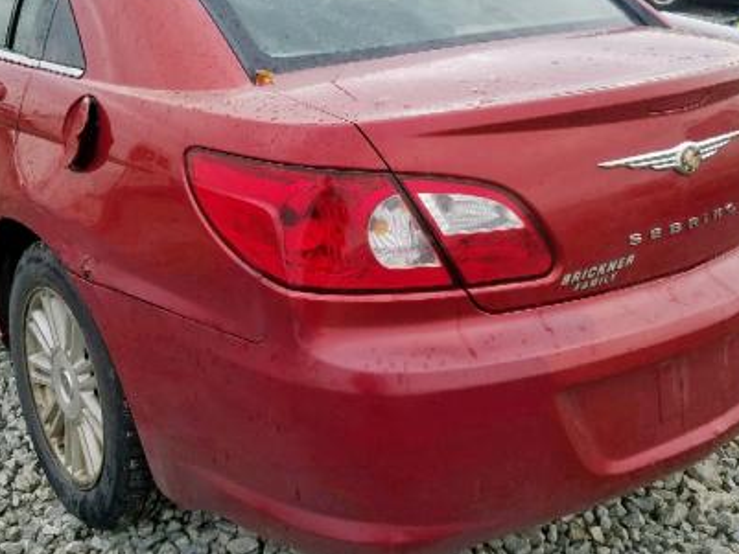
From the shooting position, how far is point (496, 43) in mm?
2149

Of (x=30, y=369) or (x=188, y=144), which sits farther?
(x=30, y=369)

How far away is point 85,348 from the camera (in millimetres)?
2218

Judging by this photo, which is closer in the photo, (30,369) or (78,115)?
(78,115)

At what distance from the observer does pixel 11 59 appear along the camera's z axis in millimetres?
2354

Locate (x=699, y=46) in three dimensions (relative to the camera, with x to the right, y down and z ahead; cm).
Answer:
(74, -52, 217)

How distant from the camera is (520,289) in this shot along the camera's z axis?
167 centimetres

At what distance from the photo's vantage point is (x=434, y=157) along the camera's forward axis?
1.60m

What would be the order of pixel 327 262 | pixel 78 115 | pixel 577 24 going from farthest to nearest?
pixel 577 24 > pixel 78 115 > pixel 327 262

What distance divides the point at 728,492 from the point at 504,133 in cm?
150

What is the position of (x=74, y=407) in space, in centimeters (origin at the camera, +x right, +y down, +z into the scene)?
(-72, 32, 234)

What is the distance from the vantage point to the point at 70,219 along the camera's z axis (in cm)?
204

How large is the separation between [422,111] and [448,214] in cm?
18

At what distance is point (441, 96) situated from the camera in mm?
1714

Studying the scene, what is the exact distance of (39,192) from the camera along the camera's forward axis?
215 centimetres

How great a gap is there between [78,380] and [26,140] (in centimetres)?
58

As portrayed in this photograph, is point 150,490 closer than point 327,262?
No

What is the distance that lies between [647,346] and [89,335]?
116cm

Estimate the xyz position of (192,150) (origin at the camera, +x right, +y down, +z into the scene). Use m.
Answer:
(-0.32, -0.23, 1.74)

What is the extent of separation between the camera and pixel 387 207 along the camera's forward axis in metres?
1.60

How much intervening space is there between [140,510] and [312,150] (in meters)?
1.15

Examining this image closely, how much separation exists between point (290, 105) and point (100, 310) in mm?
636

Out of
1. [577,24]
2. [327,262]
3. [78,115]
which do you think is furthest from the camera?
[577,24]
